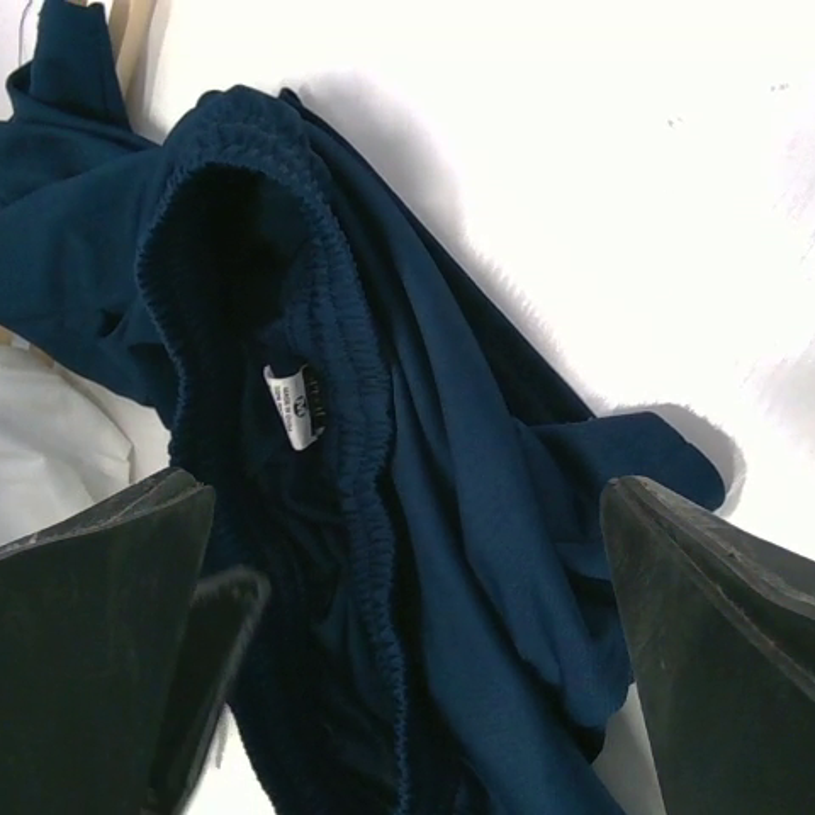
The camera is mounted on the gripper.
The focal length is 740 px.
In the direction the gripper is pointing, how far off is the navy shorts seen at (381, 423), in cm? 8.5
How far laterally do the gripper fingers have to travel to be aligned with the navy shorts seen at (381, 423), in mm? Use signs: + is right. -10
